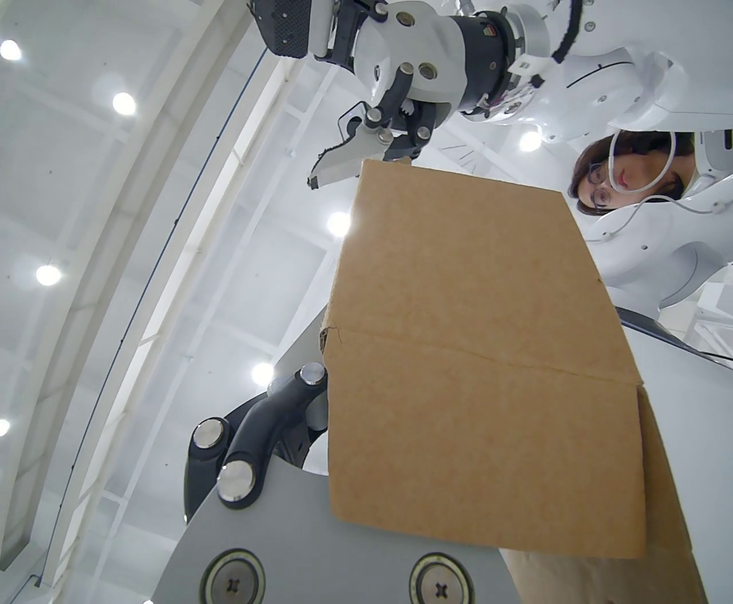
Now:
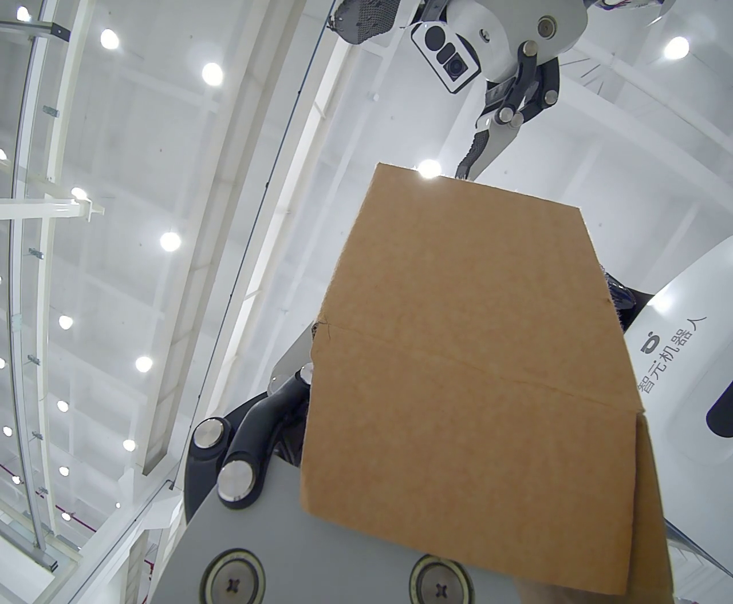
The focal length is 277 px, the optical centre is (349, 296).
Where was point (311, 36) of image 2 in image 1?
[233, 89]
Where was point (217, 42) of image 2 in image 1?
[133, 76]
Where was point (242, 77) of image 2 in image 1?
[158, 112]
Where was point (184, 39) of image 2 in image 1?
[97, 66]
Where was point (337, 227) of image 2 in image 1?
[253, 267]
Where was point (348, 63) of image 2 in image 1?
[268, 120]
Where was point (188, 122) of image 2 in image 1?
[88, 148]
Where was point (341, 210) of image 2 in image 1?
[258, 251]
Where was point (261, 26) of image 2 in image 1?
[184, 68]
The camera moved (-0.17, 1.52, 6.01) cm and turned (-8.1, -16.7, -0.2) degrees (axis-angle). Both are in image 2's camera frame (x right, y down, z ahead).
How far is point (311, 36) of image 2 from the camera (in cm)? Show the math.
Same point in image 1: (233, 89)
Lens distortion: too large to triangulate
Estimated depth ~ 246.2 cm
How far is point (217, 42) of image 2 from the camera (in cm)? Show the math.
Same point in image 1: (133, 76)
Lens distortion: too large to triangulate
Estimated depth ~ 258.4 cm
